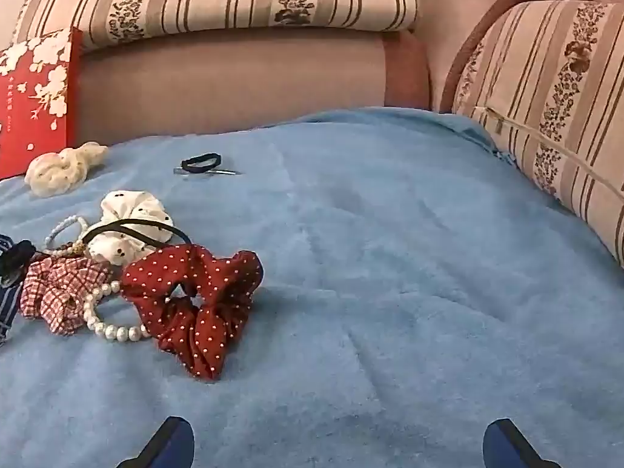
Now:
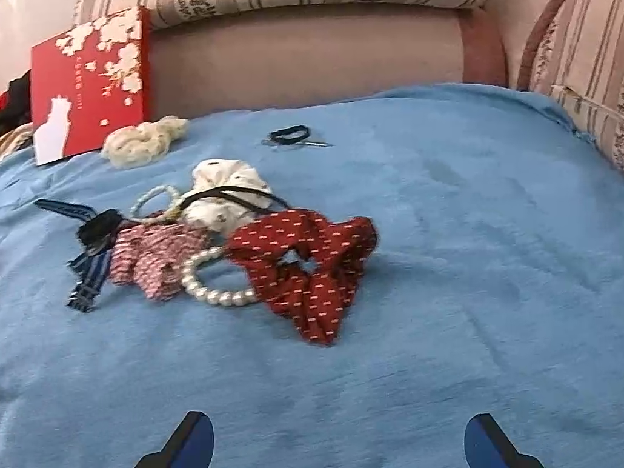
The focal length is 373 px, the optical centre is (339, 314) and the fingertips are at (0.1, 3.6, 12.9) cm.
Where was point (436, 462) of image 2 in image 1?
out of view
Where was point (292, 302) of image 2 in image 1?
[178, 339]
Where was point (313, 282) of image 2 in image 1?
[198, 318]
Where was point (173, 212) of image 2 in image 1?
[79, 245]
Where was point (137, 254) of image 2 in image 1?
[42, 289]
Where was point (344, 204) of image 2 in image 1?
[243, 235]
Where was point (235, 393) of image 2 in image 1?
[125, 429]
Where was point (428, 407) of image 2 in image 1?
[309, 443]
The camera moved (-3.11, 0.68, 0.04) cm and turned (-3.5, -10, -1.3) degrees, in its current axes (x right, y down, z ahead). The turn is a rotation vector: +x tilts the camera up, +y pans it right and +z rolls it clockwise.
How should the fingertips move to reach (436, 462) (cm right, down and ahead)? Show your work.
Same point in image 1: out of view, so can't triangulate
Depth by eye ≈ 16.8 cm
Right of the camera ≈ 4.7 cm
Down from the camera ≈ 7.2 cm
From the fingertips = (right, down, depth) − fingertips = (4.7, 7.2, 16.8) − (0.1, 3.6, 12.9) = (4.6, 3.6, 3.9) cm
Between the fingers? no
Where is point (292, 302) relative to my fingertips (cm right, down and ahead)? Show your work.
Same point in image 1: (178, 339)
Lens distortion: too large to triangulate
Depth by eye ≈ 21.8 cm
Right of the camera = (x − centre x) × depth ÷ focal length = (292 − 339) × 21.8 ÷ 373 = -2.7 cm
Down from the camera = (y − centre y) × depth ÷ focal length = (302 − 314) × 21.8 ÷ 373 = -0.7 cm
From the fingertips = (right, down, depth) − fingertips = (-2.7, -0.7, 21.8) − (0.1, 3.6, 12.9) = (-2.8, -4.3, 8.9) cm
Between the fingers? no
